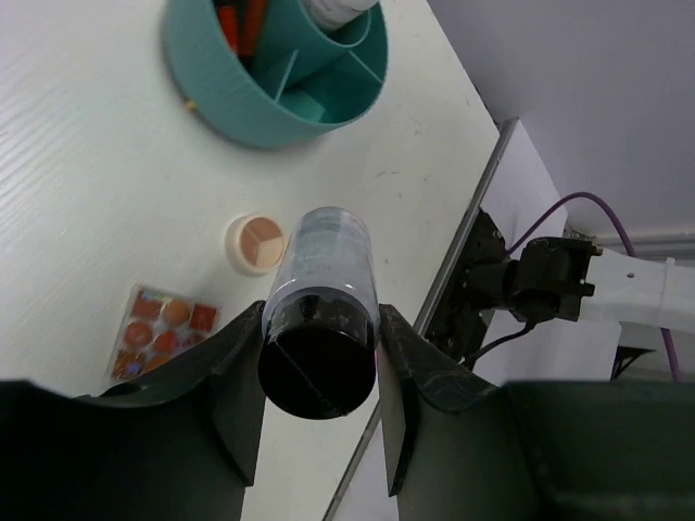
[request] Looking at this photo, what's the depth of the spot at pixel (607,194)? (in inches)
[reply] 27.2 in.
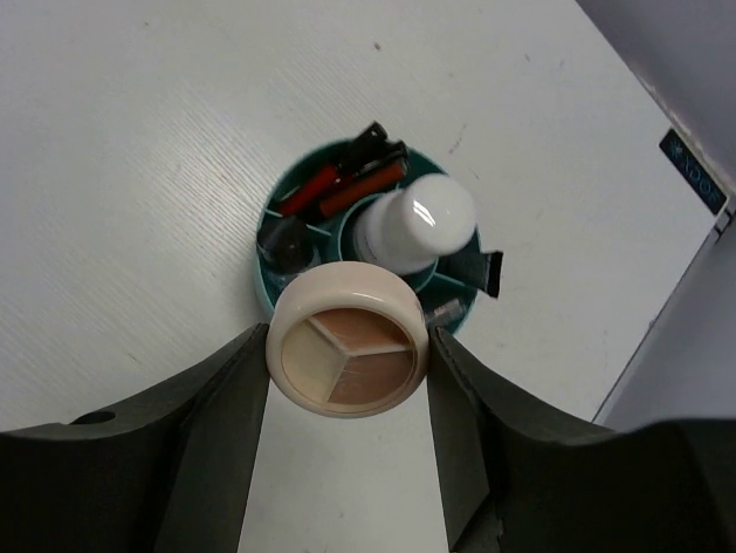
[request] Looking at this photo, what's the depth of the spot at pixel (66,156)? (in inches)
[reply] 12.8 in.
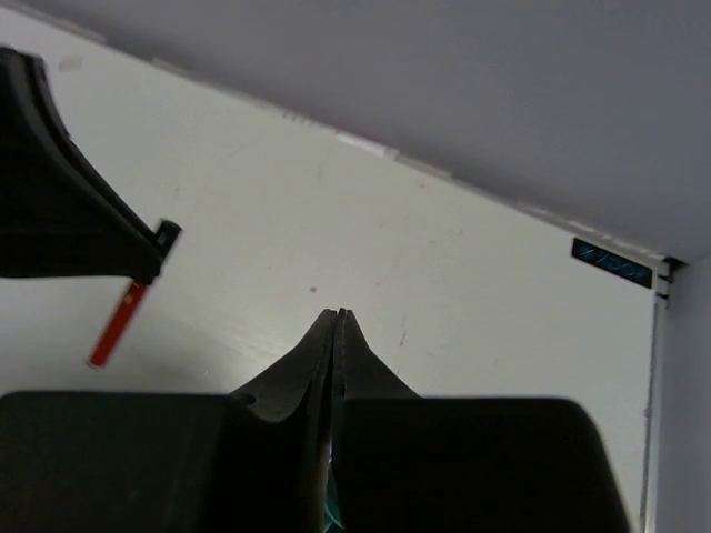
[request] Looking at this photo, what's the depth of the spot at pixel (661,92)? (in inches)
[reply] 16.2 in.
